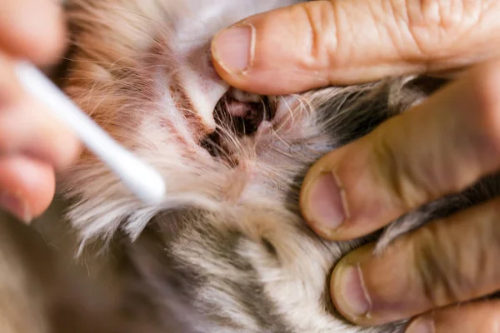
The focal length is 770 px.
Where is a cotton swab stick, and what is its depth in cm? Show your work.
Location: (93, 136)
Edge pixels: (17, 63), (162, 198)
Apparent size = sqrt((162 - 17)^2 + (198 - 63)^2) = 198 px
Real size ≈ 3.7 cm
Distance = focal length * real size / apparent size = 770 * 3.7 / 198 = 14.4 cm
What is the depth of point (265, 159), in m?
0.179
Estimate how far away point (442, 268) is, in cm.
19.0
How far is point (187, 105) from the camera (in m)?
0.174
